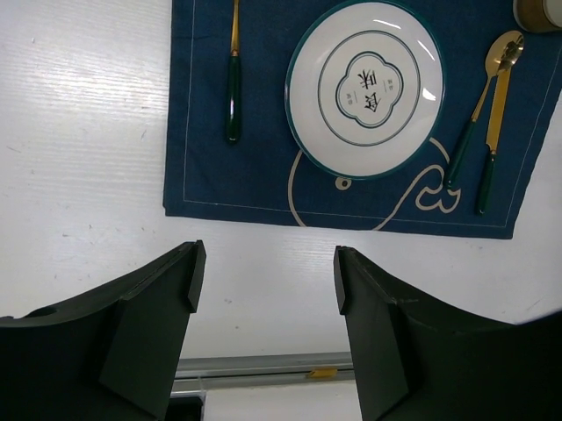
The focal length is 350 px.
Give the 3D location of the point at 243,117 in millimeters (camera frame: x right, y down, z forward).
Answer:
(-38, -99, 351)

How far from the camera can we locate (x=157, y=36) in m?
0.312

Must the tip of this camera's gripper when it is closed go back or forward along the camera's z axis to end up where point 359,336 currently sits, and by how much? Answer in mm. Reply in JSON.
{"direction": "back", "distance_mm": 36}

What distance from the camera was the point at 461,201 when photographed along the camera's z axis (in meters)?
0.443

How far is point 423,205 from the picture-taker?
1.418ft

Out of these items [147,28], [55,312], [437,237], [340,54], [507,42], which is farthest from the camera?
[437,237]

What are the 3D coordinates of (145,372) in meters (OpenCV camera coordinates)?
(-0.038, 0.044, 0.095)

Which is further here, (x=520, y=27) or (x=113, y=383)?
(x=520, y=27)

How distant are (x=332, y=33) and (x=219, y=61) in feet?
0.379

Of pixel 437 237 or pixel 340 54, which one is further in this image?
pixel 437 237

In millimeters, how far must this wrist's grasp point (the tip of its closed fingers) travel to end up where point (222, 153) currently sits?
229

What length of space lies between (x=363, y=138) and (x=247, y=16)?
0.565ft

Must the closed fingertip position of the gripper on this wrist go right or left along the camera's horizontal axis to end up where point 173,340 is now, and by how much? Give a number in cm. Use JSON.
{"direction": "left", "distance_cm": 3.1}

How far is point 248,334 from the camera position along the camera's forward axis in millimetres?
440

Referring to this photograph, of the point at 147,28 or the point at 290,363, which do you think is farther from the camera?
the point at 290,363

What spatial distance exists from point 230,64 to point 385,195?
0.229 m

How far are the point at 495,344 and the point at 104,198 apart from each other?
36.8 centimetres

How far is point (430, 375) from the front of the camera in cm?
6.1

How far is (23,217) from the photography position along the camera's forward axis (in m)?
0.336

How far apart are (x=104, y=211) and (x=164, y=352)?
284mm

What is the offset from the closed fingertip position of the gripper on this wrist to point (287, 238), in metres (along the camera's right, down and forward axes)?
(0.014, 0.012, 0.257)

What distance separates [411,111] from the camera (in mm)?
386

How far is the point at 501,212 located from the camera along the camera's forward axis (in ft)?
1.519

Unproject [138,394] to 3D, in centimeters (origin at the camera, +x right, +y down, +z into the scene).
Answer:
(-3.8, 4.8, 9.1)

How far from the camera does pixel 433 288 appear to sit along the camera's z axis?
0.482 m

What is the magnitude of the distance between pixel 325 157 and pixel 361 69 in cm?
9.8

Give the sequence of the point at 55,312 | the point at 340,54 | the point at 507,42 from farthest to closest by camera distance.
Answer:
the point at 507,42 → the point at 340,54 → the point at 55,312
